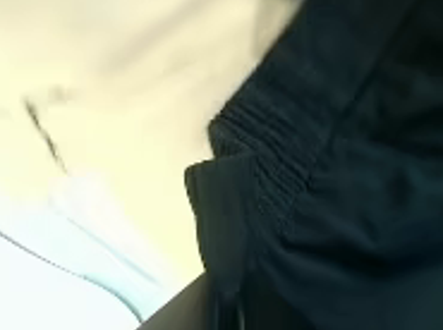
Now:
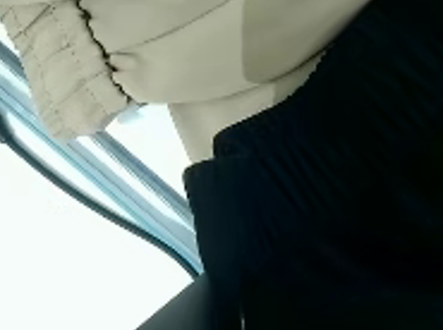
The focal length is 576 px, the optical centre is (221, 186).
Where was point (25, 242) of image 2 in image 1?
out of view
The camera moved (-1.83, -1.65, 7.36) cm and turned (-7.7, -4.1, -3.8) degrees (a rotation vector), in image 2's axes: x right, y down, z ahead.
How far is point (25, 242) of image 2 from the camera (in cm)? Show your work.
Match in image 1: out of view, so can't triangulate
Estimated depth ~ 32.9 cm
